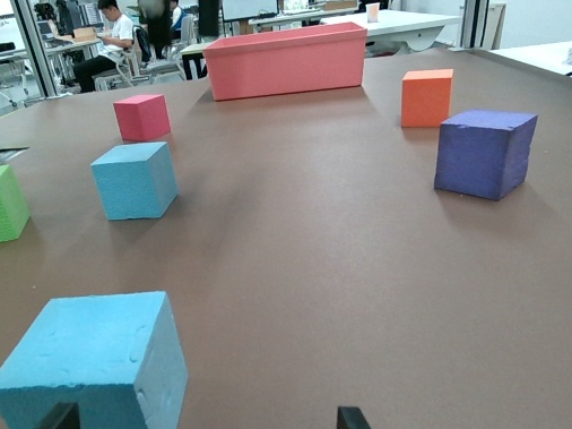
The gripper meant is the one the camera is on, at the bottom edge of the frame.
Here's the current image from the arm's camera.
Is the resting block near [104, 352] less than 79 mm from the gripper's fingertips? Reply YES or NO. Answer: YES.
